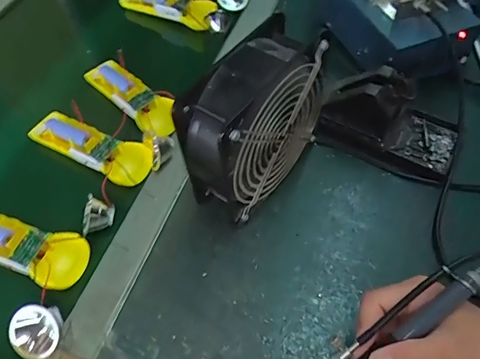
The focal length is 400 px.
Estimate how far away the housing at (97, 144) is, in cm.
44.8
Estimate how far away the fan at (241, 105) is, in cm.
36.6
